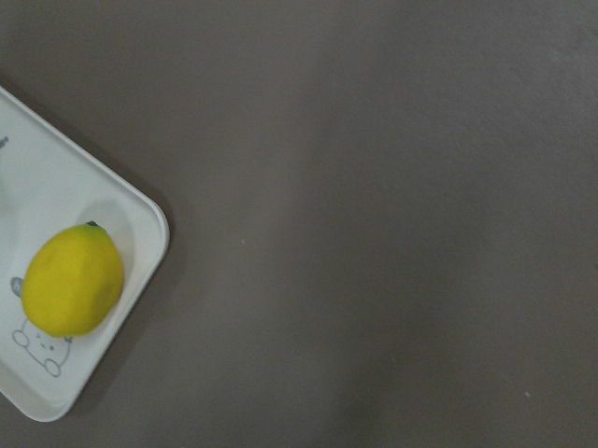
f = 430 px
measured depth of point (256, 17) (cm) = 32.7
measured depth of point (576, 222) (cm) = 27.6
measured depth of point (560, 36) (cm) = 27.6
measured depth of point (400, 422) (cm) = 30.7
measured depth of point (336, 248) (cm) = 31.5
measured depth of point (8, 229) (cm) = 38.7
